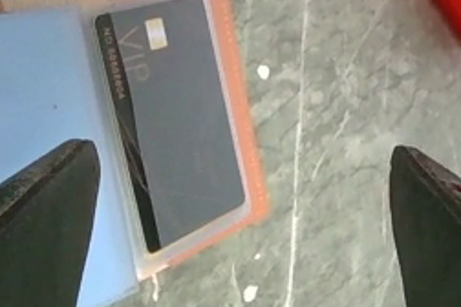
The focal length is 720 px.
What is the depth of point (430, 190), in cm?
11.9
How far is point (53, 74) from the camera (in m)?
0.222
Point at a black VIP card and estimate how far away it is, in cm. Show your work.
Position in the image: (160, 44)
Endpoints: (148, 6), (198, 227)
Size in the image = √((198 − 148)² + (227 − 6)²) = 227 px
Physical size ≈ 8.4 cm
Depth = focal length × physical size ÷ size in the image = 720 × 8.4 ÷ 227 = 26.6 cm
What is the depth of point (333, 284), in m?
0.343
